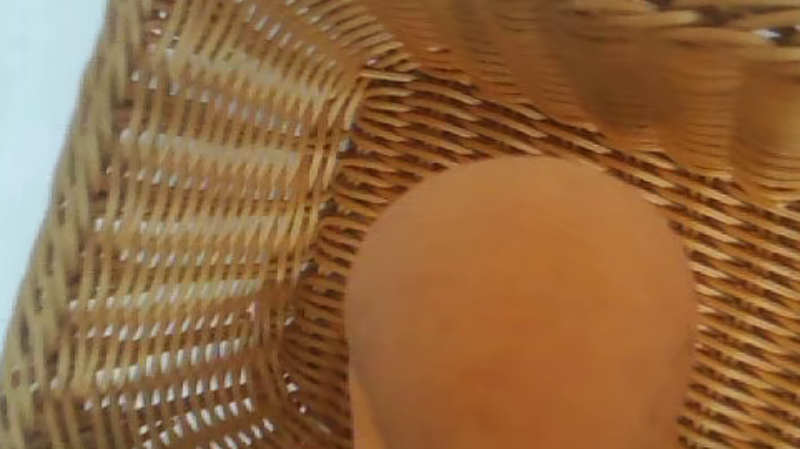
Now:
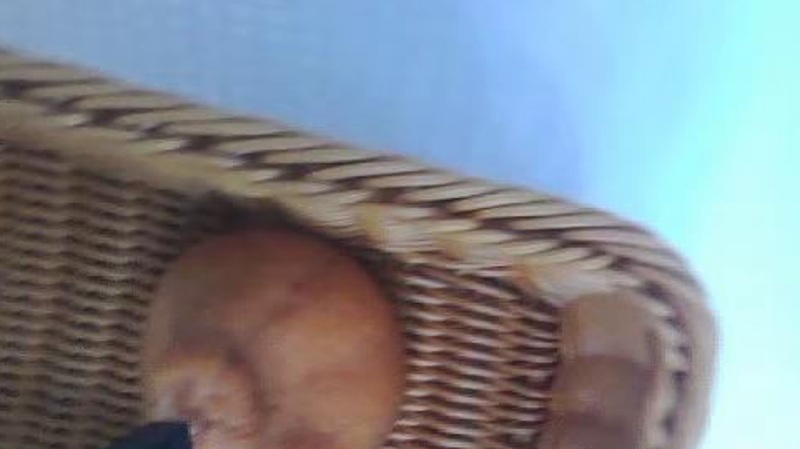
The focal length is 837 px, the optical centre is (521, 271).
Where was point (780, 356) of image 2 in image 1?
out of view
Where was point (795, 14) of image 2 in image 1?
out of view
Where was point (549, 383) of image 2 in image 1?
out of view
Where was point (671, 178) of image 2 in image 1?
out of view
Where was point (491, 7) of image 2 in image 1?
out of view
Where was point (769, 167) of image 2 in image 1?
out of view
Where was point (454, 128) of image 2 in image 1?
out of view
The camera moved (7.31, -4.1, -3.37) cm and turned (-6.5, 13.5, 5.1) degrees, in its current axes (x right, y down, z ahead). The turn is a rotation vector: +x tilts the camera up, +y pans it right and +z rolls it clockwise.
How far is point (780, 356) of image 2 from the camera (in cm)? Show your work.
Match in image 1: out of view, so can't triangulate
Estimated depth: about 27.5 cm
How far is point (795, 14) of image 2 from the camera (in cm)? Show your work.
Match in image 1: out of view, so can't triangulate
Estimated depth: about 26.8 cm
